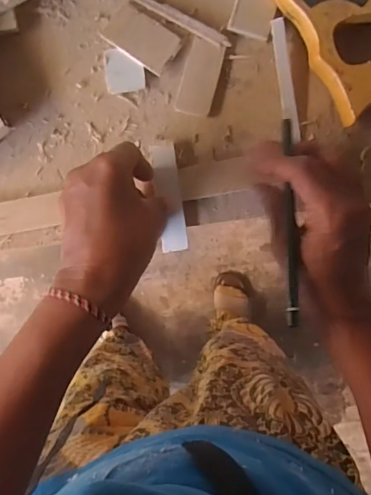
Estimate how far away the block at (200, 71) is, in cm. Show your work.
Opposite edges: (209, 42), (189, 114)
Physical size ≈ 5.8 cm
Apparent size = √((209 - 189)² + (114 - 42)²) = 75 px
Focal length ≈ 450 px
Depth = focal length × physical size / apparent size = 450 × 5.8 / 75 = 34.8 cm
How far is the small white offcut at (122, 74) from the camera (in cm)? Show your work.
Opposite edges: (116, 48), (116, 94)
Physical size ≈ 3.6 cm
Apparent size = 94 - 48 = 46 px
Depth = focal length × physical size / apparent size = 450 × 3.6 / 46 = 35.2 cm
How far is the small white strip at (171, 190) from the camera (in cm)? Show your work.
Opposite edges: (161, 142), (175, 251)
Physical size ≈ 8.5 cm
Apparent size = √((175 - 161)² + (251 - 142)²) = 110 px
Depth = focal length × physical size / apparent size = 450 × 8.5 / 110 = 34.8 cm
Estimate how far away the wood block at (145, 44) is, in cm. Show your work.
Opposite edges: (111, 17), (171, 58)
Physical size ≈ 5.5 cm
Apparent size = √((171 - 111)² + (58 - 17)²) = 73 px
Depth = focal length × physical size / apparent size = 450 × 5.5 / 73 = 33.9 cm
